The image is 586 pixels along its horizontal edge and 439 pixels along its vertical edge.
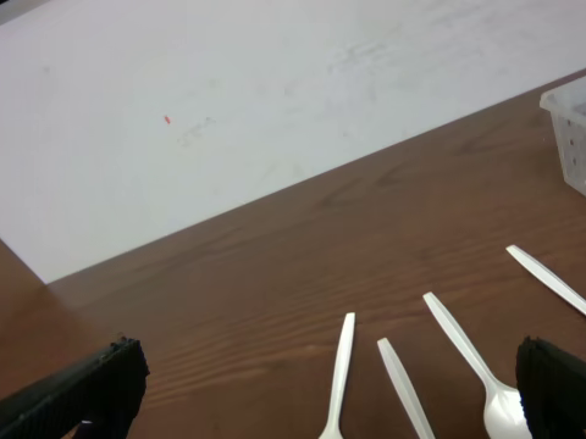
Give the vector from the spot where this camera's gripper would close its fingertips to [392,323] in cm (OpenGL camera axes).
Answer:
(7.3, -5.0, -21.8)

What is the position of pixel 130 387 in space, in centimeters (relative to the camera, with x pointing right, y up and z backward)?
(-3.7, -3.8, -9.4)

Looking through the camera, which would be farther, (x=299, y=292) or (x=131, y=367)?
(x=299, y=292)

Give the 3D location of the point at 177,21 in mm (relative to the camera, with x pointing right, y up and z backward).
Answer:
(-143, 248, -508)

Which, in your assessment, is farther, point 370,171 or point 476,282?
point 370,171

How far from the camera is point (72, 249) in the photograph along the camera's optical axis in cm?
67.9

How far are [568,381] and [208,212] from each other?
23.68 inches

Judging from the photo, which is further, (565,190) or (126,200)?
(126,200)

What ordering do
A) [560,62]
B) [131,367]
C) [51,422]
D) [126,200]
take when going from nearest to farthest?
[51,422], [131,367], [560,62], [126,200]

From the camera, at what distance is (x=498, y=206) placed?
0.372 meters

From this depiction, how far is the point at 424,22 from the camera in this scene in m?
0.498

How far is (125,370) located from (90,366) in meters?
0.012

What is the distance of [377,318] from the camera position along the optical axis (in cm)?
32.4

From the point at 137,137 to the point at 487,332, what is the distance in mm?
515

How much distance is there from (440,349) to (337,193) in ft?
0.990

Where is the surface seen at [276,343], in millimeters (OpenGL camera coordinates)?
(-14, -110, -354)

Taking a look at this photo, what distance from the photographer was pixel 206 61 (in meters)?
0.530

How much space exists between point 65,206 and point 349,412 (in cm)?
56.1

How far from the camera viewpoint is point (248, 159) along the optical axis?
0.594 meters

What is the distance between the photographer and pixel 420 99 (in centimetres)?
54.6

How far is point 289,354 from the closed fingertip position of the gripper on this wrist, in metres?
0.254

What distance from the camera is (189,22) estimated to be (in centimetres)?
50.8

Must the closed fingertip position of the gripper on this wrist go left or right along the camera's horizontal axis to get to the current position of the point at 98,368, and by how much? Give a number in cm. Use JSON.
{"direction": "left", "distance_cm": 4.6}

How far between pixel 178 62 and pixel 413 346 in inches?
17.88

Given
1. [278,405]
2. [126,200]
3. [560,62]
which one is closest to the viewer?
[278,405]

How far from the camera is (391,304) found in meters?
0.331

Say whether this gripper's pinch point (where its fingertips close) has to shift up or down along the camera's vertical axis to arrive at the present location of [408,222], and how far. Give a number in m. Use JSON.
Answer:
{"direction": "up", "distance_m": 0.031}
